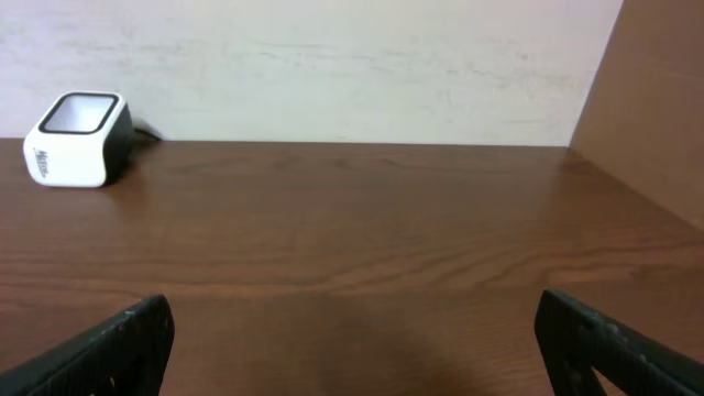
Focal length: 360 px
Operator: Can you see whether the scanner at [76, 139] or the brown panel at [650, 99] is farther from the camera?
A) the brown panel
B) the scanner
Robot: A
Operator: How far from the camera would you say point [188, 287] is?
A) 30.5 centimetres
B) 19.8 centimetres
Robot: A
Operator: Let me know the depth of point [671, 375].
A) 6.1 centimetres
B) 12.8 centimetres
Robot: A
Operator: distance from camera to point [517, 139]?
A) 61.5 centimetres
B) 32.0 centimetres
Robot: A
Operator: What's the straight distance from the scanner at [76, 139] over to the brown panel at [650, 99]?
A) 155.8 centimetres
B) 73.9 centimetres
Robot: B
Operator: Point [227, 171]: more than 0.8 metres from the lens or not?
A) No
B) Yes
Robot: A
